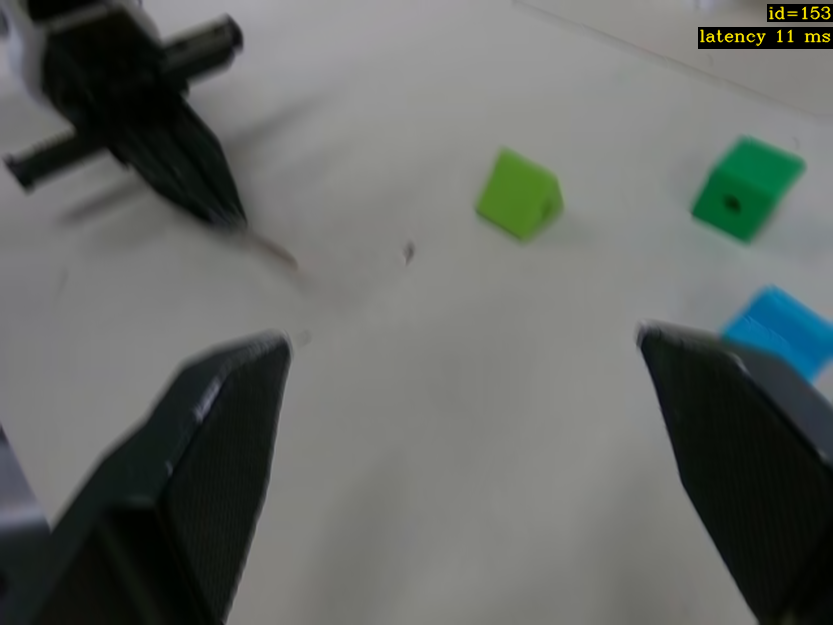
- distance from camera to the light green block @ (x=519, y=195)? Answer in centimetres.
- 22.4 cm
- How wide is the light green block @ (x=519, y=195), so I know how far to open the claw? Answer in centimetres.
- 3.5 cm
